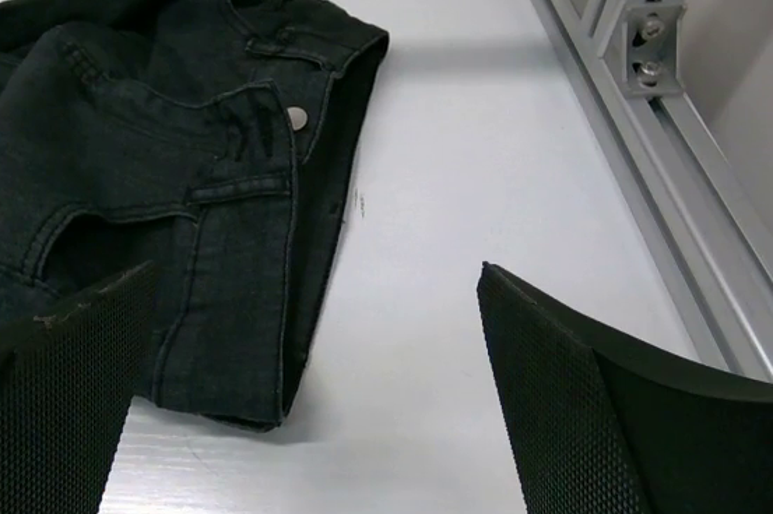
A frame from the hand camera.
Which way, left or right, should the silver frame bar at pixel (709, 240) be pushed, as seen from the camera, to bring it to the middle of the picture?
Left.
If this photo were flipped left-to-right, on which side would the silver frame bar at pixel (709, 240) appear, left or right?
Left.
If a pan meant to centre the trousers at pixel (106, 122) went the right way but far too far, which edge of the view would the trousers at pixel (106, 122) drift toward, right or left?
Right.
